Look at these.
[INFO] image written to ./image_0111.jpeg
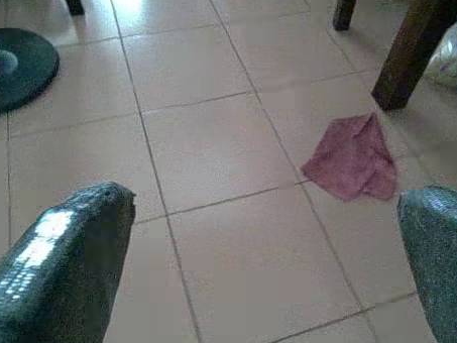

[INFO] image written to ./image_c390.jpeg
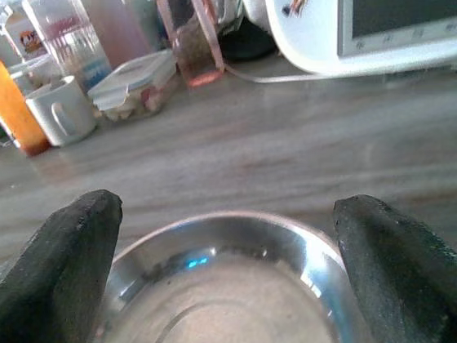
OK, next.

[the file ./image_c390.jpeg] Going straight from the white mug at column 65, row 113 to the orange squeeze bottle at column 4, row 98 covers 10 centimeters.
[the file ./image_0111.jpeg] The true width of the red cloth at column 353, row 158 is 21 centimeters.
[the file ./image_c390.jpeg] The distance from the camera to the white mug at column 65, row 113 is 49 centimeters.
